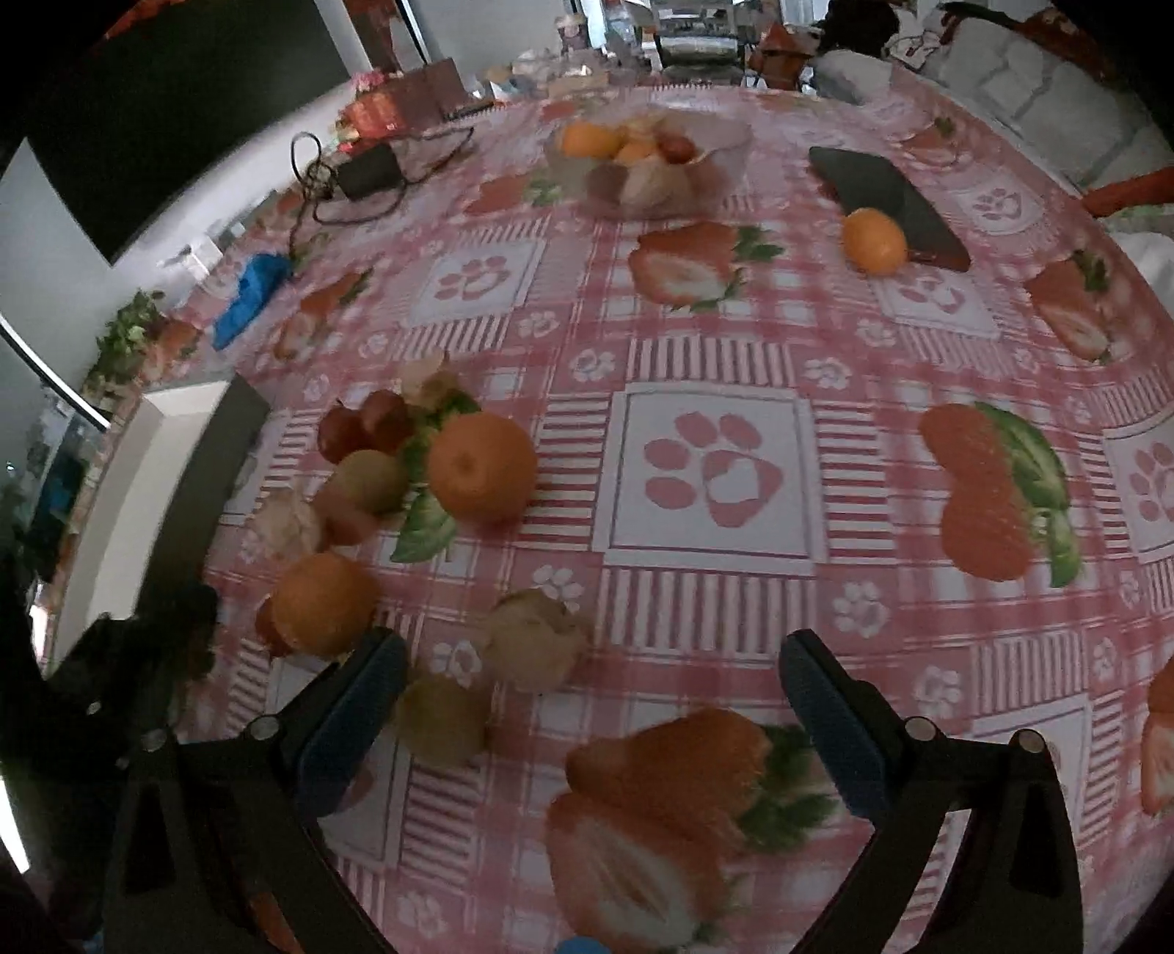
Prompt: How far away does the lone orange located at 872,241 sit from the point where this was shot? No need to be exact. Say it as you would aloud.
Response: sixteen centimetres

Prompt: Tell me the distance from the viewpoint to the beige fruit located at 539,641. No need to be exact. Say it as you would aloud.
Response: eleven centimetres

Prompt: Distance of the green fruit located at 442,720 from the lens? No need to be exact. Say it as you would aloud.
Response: eleven centimetres

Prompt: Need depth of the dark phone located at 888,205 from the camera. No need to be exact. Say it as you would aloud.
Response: twenty centimetres

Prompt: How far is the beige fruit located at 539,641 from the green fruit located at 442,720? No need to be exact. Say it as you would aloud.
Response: four centimetres

